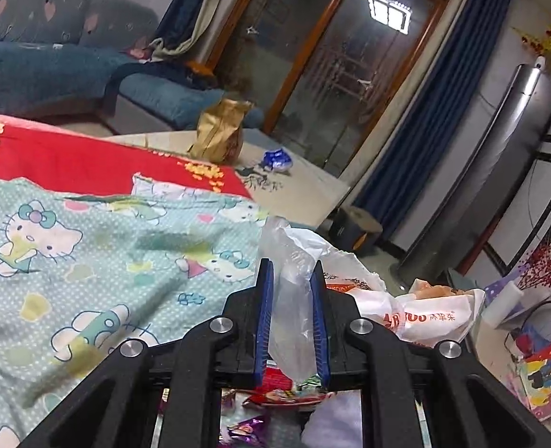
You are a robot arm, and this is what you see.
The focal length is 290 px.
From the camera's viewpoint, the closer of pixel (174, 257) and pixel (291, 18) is pixel (174, 257).
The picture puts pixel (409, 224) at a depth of 2.11 m.
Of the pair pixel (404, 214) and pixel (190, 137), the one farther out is pixel (404, 214).
